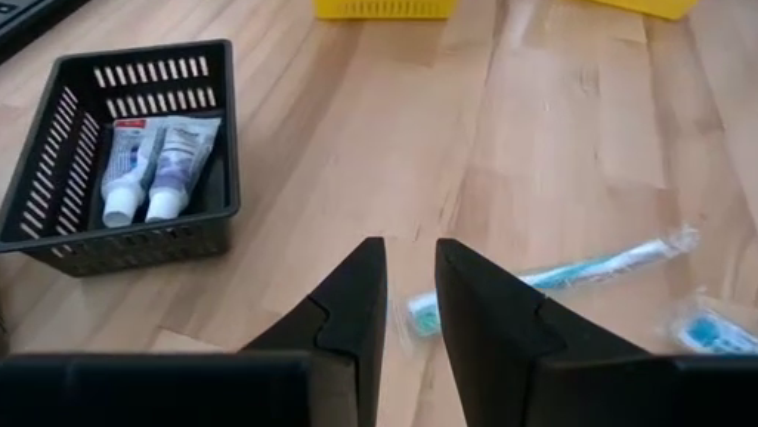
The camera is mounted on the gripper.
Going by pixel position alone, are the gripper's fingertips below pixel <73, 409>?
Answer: no
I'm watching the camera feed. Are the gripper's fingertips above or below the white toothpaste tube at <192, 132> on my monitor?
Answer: below
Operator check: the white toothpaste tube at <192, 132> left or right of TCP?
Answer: left
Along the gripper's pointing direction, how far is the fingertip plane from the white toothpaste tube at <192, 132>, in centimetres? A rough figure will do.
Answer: about 22 cm
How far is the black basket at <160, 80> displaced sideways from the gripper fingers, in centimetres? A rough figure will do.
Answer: 16 cm to the left
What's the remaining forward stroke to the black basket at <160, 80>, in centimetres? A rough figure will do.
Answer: about 24 cm
